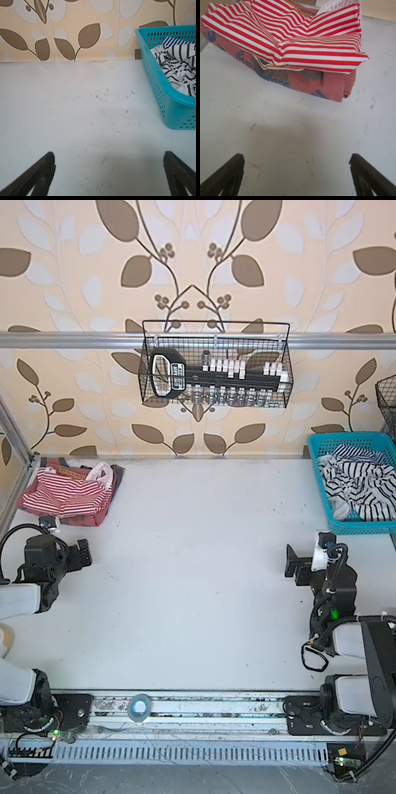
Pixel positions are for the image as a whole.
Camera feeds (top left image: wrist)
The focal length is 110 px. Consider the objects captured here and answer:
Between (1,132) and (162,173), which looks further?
(1,132)

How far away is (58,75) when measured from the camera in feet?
1.368

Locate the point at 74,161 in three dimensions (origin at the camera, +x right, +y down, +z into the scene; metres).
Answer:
(-0.040, 0.101, 0.193)

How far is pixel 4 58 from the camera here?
1.836ft

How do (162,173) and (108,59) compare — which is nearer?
(162,173)

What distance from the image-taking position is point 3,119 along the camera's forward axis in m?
0.288

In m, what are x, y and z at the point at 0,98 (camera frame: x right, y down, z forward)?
(-0.288, 0.001, 0.352)

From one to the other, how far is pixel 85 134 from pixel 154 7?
1.428ft

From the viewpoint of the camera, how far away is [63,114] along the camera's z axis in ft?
0.902

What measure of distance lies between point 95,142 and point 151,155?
101 millimetres

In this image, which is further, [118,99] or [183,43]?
[183,43]

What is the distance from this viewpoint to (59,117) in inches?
10.58

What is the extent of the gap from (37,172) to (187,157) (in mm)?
214

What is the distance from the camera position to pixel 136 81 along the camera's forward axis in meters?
0.331

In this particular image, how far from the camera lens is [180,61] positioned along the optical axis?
291mm

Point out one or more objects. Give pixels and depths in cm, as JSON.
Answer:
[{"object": "teal plastic basket", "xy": [185, 100], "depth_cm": 12.3}]

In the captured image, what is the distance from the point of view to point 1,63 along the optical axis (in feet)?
1.808

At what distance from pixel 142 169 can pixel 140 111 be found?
11.4cm
